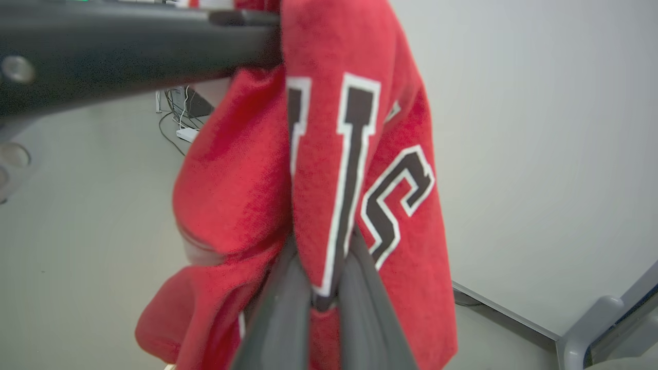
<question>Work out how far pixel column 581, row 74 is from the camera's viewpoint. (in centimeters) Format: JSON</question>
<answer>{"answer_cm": 40.7}</answer>
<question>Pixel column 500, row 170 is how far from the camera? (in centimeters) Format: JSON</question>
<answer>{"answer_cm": 53.1}</answer>
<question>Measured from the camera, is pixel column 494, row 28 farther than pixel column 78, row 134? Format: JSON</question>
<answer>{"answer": false}</answer>
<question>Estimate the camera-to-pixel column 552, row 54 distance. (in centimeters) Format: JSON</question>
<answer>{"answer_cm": 42.1}</answer>
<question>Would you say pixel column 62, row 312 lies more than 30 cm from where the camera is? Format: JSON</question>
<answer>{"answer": true}</answer>
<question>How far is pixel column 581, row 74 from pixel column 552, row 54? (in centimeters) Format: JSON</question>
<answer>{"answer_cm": 5.8}</answer>
